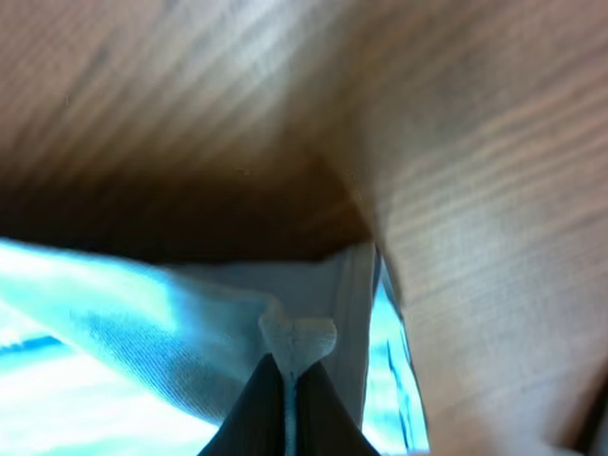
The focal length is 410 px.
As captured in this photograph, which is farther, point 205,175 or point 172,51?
point 205,175

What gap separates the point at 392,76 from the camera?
170 mm

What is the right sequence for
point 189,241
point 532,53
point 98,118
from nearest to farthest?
point 532,53 < point 98,118 < point 189,241

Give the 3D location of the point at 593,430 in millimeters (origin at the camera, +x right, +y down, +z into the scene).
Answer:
(189, 132, 274)

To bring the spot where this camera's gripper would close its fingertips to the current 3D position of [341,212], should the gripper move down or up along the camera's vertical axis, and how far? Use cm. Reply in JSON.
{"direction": "up", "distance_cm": 4.2}

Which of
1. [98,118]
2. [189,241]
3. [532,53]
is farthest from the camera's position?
[189,241]

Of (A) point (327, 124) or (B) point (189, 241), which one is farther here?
(B) point (189, 241)

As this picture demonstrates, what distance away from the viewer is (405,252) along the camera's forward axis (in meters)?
0.21

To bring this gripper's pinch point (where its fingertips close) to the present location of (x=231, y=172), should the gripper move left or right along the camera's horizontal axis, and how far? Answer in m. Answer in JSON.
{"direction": "left", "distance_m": 0.031}

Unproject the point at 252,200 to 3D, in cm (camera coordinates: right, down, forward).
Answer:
(-2.6, -1.4, 20.4)

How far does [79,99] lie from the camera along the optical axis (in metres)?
0.18

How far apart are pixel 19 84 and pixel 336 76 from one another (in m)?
0.14

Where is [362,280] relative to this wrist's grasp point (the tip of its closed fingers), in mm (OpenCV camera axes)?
(33, -8, 115)

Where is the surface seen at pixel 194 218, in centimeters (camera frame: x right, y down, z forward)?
(-5.7, -0.5, 21.2)

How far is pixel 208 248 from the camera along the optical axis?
0.725 ft

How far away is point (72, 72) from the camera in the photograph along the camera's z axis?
0.581 feet

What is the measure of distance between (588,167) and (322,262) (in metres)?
0.13

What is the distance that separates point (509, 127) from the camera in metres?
0.18

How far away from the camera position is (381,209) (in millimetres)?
202

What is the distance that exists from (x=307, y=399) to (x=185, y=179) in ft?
0.50

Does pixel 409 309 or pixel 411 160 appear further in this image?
pixel 409 309

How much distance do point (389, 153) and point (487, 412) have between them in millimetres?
195

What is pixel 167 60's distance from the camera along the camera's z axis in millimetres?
172

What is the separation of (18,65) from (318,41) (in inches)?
5.27

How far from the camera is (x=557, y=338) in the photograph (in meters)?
0.24

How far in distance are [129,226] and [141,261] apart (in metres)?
0.02

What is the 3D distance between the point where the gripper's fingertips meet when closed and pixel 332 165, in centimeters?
11.7
